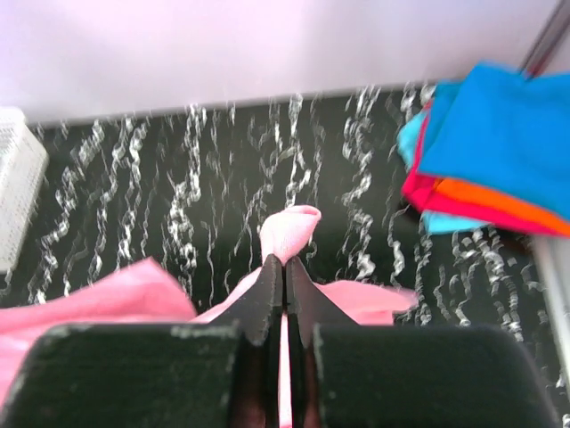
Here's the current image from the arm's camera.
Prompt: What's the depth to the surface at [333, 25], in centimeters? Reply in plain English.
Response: The distance between the lens and the surface at [333, 25] is 55.4 centimeters.

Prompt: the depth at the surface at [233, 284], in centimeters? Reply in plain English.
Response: From where the picture was taken, the surface at [233, 284] is about 59.5 centimeters away.

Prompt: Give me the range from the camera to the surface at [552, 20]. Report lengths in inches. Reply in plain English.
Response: The surface at [552, 20] has a depth from the camera of 20.9 inches.

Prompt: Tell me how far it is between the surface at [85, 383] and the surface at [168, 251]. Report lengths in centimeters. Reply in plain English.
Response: The 3D distance between the surface at [85, 383] and the surface at [168, 251] comes to 64.3 centimeters.

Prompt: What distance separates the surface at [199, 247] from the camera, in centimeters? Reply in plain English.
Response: The surface at [199, 247] has a depth from the camera of 63.1 centimeters.

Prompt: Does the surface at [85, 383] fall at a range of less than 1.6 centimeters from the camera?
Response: nope

